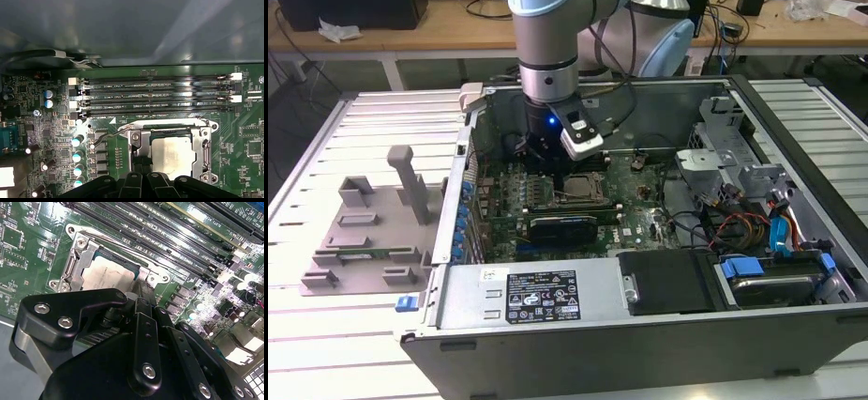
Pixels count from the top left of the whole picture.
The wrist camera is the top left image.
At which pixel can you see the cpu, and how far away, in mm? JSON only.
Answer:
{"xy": [173, 155], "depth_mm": 161}

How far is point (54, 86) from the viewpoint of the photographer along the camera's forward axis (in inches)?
6.29

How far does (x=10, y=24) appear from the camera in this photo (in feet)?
0.22

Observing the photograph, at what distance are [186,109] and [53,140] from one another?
0.451 feet

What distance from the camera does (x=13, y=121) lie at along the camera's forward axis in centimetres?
15.8

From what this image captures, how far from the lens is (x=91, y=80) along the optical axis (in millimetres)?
158

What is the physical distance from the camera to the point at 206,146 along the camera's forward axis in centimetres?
16.4

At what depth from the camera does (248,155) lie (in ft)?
0.57

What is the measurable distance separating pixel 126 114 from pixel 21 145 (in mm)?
109

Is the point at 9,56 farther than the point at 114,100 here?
No

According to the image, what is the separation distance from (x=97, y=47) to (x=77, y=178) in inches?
5.03

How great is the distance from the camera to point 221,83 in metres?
0.16

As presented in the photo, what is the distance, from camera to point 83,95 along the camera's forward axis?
149mm

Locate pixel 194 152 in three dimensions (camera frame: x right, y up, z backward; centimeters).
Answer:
(6.3, -5.1, -16.3)

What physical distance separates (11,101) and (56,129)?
0.05 m

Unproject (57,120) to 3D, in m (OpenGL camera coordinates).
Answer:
(-0.074, -0.020, -0.162)

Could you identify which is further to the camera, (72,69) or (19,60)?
(72,69)
